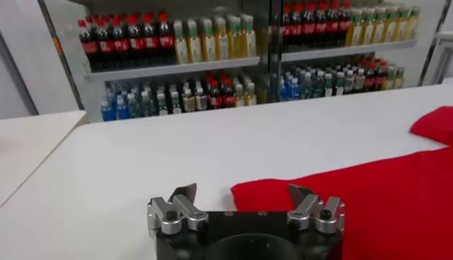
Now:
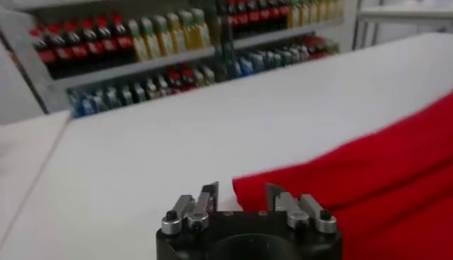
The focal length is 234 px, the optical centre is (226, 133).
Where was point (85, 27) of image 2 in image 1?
[131, 23]
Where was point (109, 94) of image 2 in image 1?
[143, 93]
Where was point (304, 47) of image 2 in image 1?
[360, 69]
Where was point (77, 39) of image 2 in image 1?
[120, 33]
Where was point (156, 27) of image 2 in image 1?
[200, 29]
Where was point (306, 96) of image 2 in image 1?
[378, 141]
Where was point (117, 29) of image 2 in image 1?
[161, 27]
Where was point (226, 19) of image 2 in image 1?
[277, 28]
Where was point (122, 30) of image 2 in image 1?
[166, 29]
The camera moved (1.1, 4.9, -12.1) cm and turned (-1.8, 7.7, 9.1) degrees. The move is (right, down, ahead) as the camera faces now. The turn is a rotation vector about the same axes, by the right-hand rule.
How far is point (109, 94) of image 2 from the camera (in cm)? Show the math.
Match in image 1: (143, 93)
Lens distortion: small
Corrected for the turn = (143, 93) rotated by (1.8, -7.7, -9.1) degrees = (99, 100)
Disparity in x = 99 - 109 = -10 px
Pixels from centre = 99 - 226 = -127 px
Depth = (focal length * move right - pixels from centre * move ahead) / disparity = (234 * 1.1 - (-127) * (-12.1)) / (-10) = (257.4 - 1536.7) / (-10) = -1279.3 / (-10) = 127.9 cm
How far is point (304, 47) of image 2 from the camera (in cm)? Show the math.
Match in image 1: (360, 69)
Lens distortion: small
Corrected for the turn = (360, 69) rotated by (1.8, -7.7, -9.1) degrees = (311, 48)
Disparity in x = 311 - 304 = 7 px, too small to triangulate
Depth ≈ 164.4 cm
